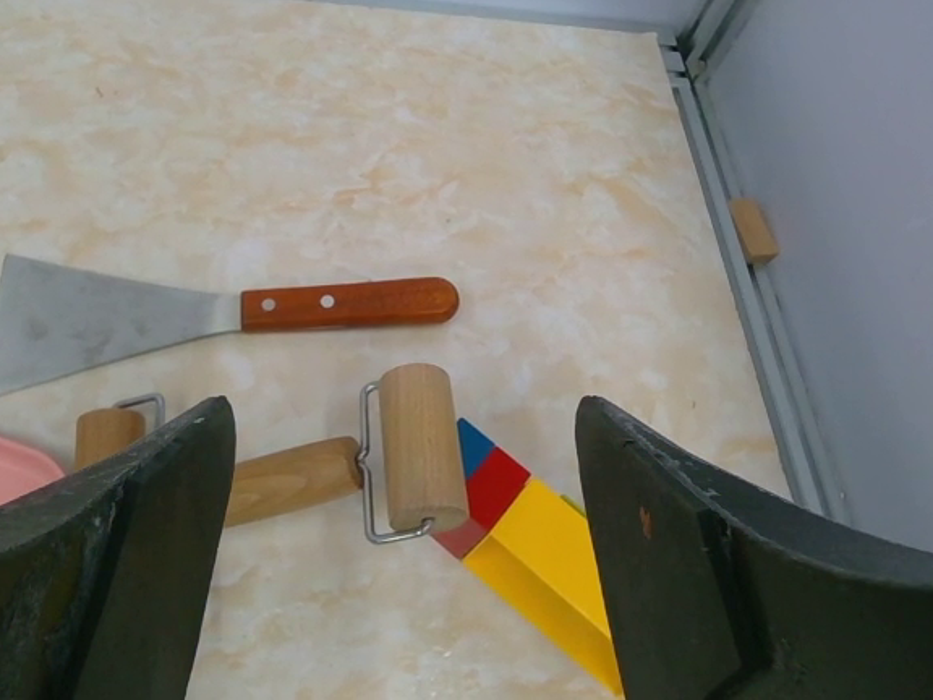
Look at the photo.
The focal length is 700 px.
<question>distance camera the metal scraper blade near x=78, y=320</question>
<answer>36.2 centimeters</answer>
<question>Compute the real length of the wooden roller near x=426, y=485.</question>
<answer>6.1 centimeters</answer>
<question>will need to grip the wooden roller near x=426, y=485, how wide is it</question>
<answer>2.9 centimeters</answer>
